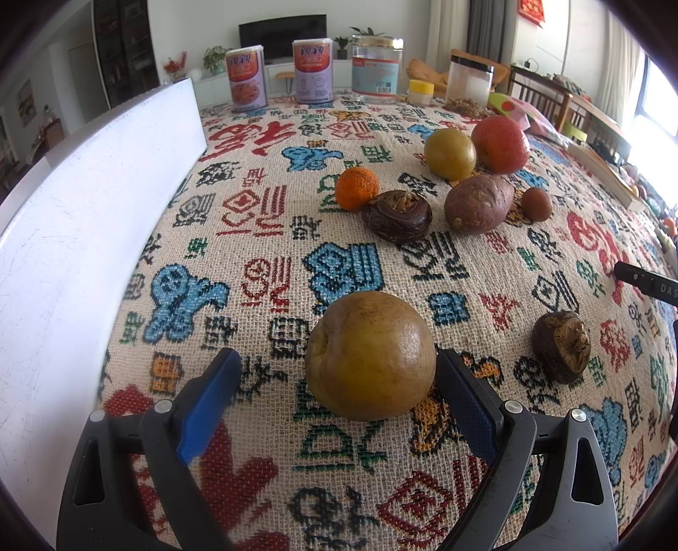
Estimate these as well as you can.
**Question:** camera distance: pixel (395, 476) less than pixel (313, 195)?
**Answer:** yes

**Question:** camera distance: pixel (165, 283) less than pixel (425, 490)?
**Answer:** no

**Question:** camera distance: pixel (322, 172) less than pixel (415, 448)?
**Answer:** no

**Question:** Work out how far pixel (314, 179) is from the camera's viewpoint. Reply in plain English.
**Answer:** The distance from the camera to pixel (314, 179) is 20.8 centimetres.

